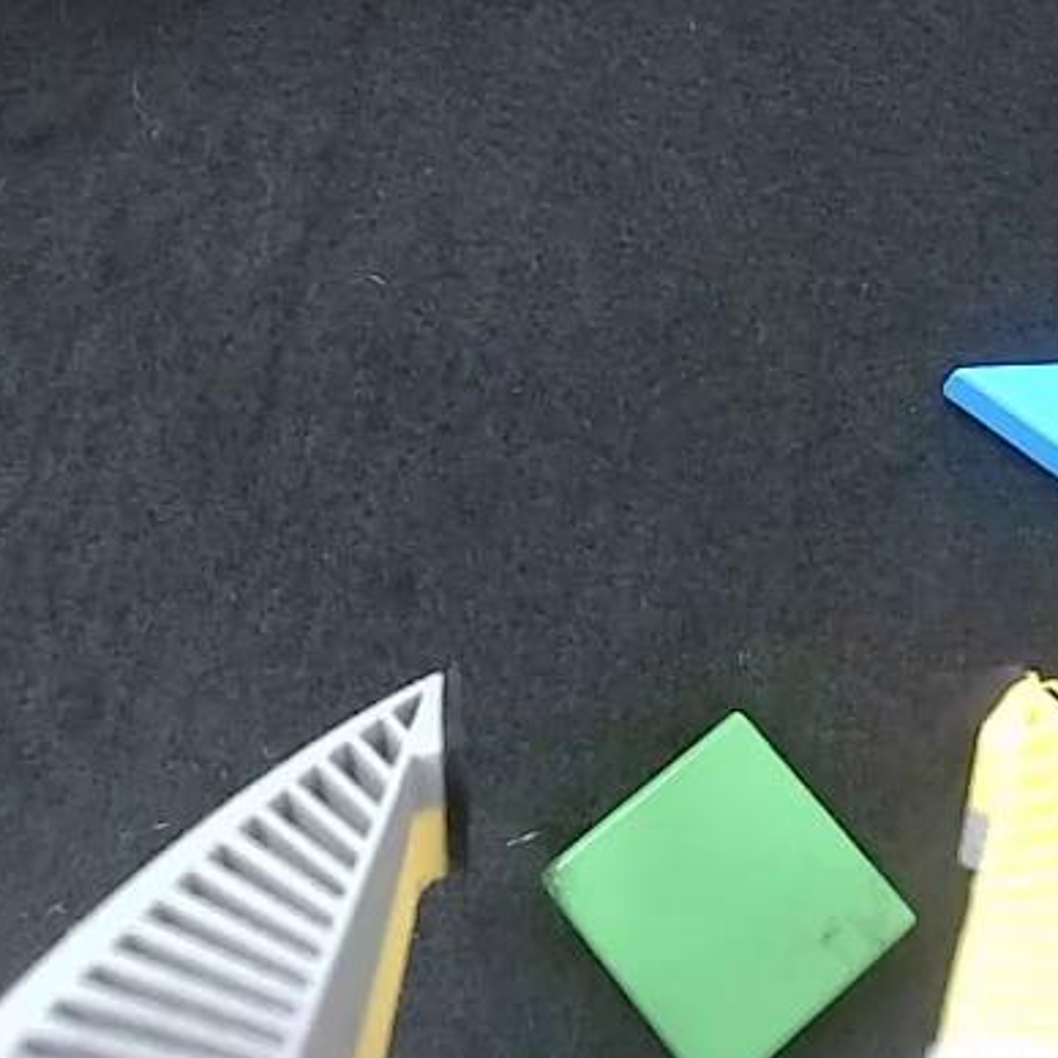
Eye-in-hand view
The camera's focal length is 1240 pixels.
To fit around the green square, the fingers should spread 3.6 cm.
